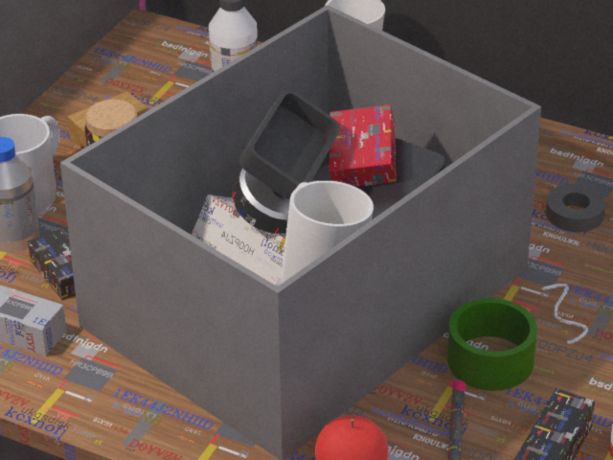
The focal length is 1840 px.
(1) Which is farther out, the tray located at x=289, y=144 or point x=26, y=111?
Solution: Point x=26, y=111.
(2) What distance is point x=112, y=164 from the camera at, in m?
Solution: 1.90 m.
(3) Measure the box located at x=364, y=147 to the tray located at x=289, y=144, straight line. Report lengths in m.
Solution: 0.08 m.
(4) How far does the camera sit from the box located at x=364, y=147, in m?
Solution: 1.96 m.
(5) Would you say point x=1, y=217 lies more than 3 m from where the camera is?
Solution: No.
